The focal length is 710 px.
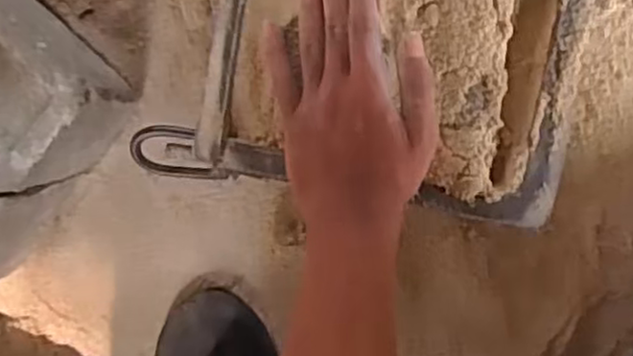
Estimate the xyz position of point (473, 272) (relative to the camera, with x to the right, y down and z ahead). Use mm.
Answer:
(131, 78, 597)

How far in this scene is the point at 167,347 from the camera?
609 mm

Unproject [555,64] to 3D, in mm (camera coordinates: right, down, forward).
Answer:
(151, -72, 452)

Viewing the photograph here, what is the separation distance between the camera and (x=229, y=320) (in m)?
0.599

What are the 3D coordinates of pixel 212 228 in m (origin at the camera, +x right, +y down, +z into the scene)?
(-0.089, 0.043, 0.608)

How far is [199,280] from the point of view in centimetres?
61.5

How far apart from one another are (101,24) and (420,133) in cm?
31.2

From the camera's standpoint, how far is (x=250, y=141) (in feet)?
1.569

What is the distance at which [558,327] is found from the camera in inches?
23.44

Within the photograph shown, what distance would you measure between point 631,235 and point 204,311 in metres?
0.356

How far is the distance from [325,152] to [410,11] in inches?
4.26

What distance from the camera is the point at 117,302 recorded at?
0.623 meters

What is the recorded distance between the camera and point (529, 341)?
598 mm

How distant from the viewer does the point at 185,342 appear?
1.980ft

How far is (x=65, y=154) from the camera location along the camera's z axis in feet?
1.768

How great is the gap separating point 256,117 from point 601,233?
30.4cm

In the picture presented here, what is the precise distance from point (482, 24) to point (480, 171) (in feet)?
0.305

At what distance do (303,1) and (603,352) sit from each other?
382 mm
